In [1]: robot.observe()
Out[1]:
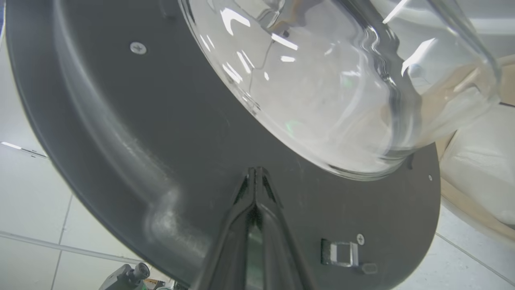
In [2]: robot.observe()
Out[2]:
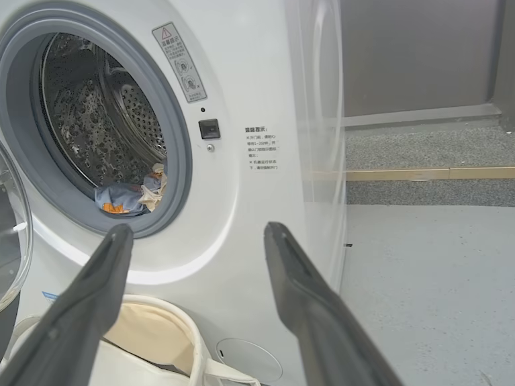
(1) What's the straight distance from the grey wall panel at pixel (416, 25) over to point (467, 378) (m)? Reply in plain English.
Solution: Measured in 3D, the distance from the grey wall panel at pixel (416, 25) to point (467, 378) is 0.973 metres.
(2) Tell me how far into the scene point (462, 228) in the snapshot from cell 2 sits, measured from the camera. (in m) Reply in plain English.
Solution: The distance from the camera to point (462, 228) in the snapshot from cell 2 comes out to 0.922 metres.
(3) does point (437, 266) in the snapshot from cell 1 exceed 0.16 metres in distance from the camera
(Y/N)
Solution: Y.
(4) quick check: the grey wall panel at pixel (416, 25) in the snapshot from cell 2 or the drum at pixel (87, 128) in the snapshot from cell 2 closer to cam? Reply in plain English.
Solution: The grey wall panel at pixel (416, 25) in the snapshot from cell 2 and the drum at pixel (87, 128) in the snapshot from cell 2 differ in depth, and the closer of them is the drum.
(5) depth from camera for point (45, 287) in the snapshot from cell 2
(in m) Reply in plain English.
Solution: Point (45, 287) in the snapshot from cell 2 sits 0.649 metres from the camera.
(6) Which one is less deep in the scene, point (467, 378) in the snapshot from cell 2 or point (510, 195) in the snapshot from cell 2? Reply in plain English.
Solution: Looking at point (467, 378) in the snapshot from cell 2 and point (510, 195) in the snapshot from cell 2, what sits nearer the lens is point (467, 378) in the snapshot from cell 2.
